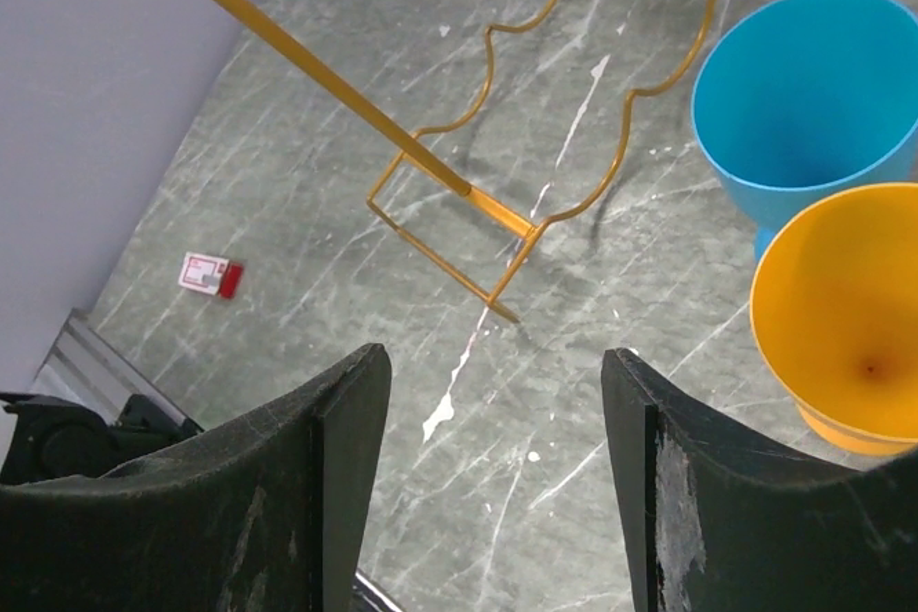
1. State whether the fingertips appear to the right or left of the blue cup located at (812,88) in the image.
left
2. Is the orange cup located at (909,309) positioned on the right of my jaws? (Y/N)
Y
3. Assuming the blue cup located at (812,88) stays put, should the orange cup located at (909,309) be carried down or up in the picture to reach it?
up
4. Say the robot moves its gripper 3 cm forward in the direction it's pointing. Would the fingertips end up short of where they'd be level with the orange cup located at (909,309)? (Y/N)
Y
